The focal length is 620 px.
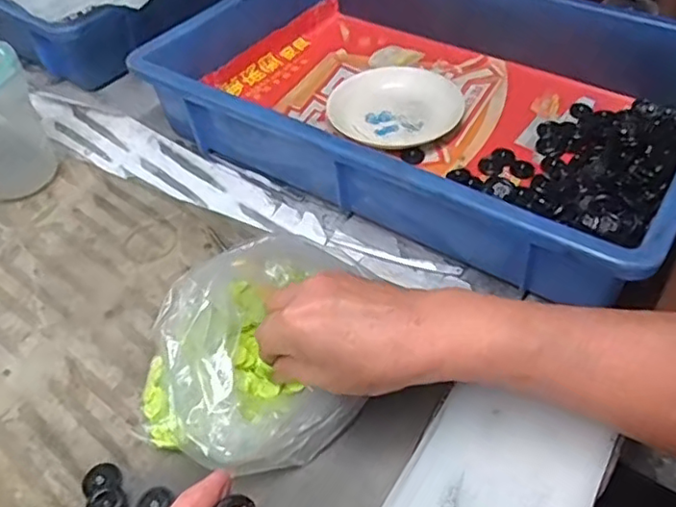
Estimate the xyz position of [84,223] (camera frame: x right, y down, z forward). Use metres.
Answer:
(-0.195, -0.023, 0.493)

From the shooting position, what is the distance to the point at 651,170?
457 millimetres

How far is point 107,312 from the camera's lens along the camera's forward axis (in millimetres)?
433

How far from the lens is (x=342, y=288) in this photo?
330 millimetres

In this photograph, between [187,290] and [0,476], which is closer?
[187,290]

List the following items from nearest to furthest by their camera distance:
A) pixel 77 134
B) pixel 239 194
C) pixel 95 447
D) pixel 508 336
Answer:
pixel 508 336 < pixel 95 447 < pixel 239 194 < pixel 77 134

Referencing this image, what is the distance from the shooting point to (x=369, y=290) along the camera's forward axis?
32.7 centimetres

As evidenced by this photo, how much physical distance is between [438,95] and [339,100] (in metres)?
0.088

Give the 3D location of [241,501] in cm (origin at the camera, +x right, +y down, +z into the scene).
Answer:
(-4.2, 10.9, 27.7)

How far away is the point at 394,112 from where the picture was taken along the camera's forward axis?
0.558 m

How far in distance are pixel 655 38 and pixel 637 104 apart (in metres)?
0.057

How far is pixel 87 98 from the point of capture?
60.6cm

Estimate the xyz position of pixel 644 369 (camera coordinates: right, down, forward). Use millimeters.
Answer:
(145, 55, 287)

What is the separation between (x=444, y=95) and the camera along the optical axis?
548 millimetres

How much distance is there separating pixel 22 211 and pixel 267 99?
233 millimetres

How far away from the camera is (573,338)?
0.985ft

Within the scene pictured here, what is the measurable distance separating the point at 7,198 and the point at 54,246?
0.078 m

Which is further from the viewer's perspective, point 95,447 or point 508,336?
point 95,447

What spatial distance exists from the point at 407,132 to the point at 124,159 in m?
0.244

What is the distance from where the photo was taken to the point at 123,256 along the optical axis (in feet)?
1.546

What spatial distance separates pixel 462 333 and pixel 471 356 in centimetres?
1.2

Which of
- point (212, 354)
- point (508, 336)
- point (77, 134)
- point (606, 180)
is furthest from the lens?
point (77, 134)

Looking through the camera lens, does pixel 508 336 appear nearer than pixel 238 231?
Yes
